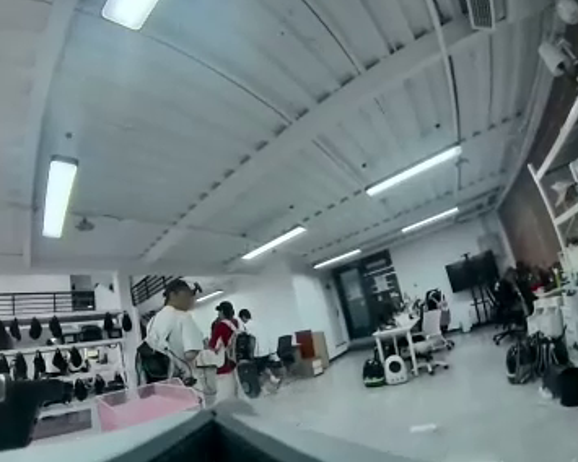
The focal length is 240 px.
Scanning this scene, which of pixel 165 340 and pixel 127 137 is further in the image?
pixel 127 137

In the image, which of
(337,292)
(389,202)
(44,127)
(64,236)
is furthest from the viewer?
(337,292)

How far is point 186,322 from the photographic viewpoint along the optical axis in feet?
4.714

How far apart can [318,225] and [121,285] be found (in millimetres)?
3630

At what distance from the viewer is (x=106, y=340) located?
2.458 metres

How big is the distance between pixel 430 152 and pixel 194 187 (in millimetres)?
3086

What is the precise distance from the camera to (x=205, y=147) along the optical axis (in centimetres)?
223.0

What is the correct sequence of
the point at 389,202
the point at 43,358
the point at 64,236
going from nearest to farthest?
1. the point at 43,358
2. the point at 64,236
3. the point at 389,202

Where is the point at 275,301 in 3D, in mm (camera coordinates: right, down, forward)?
(-251, 1534, 5277)

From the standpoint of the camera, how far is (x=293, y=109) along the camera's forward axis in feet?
7.163

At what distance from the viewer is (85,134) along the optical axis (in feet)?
4.971

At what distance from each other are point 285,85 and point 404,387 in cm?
362.6

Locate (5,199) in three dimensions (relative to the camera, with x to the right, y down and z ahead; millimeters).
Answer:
(-2649, -536, 1456)

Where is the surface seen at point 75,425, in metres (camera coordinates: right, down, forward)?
(-2.752, 2.512, 1.766)

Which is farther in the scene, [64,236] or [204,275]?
[204,275]

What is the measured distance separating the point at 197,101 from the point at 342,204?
9.510 ft

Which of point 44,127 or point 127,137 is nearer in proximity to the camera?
point 44,127

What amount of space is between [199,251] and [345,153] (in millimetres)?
2929

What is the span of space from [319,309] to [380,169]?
342.4 cm

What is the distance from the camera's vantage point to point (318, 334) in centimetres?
522.6

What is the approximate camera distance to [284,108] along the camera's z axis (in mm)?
2133

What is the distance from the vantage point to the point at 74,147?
60.81 inches

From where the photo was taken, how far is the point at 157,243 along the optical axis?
3499 millimetres
